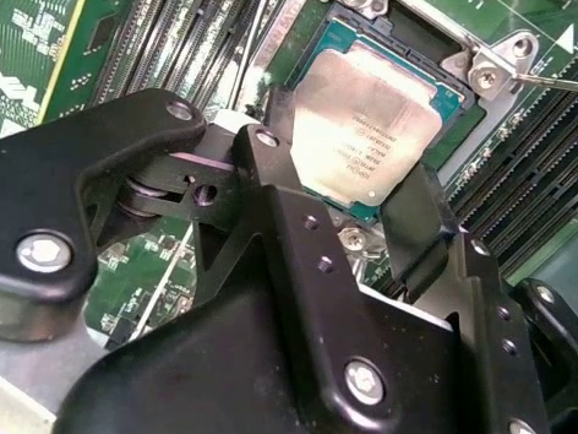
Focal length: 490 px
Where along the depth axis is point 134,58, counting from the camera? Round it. 15 cm.
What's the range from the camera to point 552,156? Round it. 15 cm.
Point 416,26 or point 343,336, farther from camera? Point 416,26.
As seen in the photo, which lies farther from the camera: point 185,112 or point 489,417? Point 185,112.
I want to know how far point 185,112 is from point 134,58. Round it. 5 cm.
